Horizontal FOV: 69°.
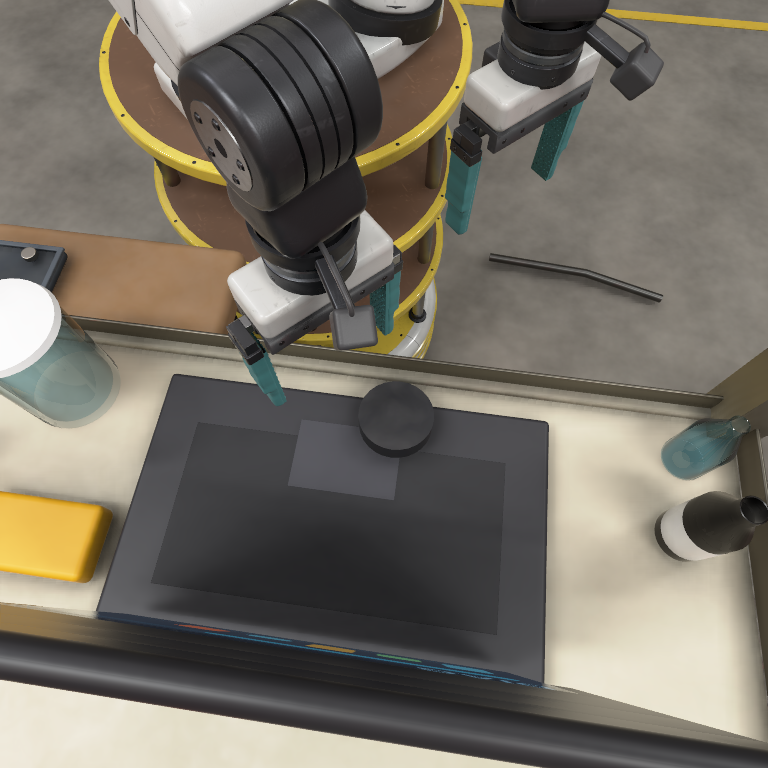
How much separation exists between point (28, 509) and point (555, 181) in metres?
1.850

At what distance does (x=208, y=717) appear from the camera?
550 mm

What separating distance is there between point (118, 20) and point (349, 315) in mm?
888

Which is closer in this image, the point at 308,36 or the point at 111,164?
the point at 308,36

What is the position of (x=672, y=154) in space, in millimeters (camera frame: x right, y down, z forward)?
(1027, -817, 1983)

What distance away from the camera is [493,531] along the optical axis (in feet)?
1.976

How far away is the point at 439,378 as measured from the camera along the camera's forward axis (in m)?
0.687

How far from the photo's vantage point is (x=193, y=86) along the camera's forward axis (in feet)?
0.792

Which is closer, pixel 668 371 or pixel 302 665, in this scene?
pixel 302 665

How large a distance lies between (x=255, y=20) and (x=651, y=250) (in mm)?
1836

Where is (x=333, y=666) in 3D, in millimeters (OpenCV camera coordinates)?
(-24, 133, 262)

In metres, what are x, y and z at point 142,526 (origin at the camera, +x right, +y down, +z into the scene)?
(-0.262, 0.155, 0.605)

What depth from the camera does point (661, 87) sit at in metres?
2.125

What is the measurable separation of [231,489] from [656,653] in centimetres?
48.1

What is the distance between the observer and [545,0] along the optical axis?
1.245 ft

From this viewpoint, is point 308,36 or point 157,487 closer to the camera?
point 308,36

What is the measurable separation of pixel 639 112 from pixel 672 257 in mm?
659

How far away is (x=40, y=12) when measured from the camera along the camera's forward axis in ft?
7.553

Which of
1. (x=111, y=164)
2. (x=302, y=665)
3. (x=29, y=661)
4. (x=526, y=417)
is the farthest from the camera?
(x=111, y=164)

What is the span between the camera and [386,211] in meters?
1.017

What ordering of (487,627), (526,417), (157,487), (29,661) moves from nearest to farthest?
(29,661), (487,627), (157,487), (526,417)

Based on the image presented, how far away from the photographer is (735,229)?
184.5 centimetres

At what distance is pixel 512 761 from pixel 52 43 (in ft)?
9.411
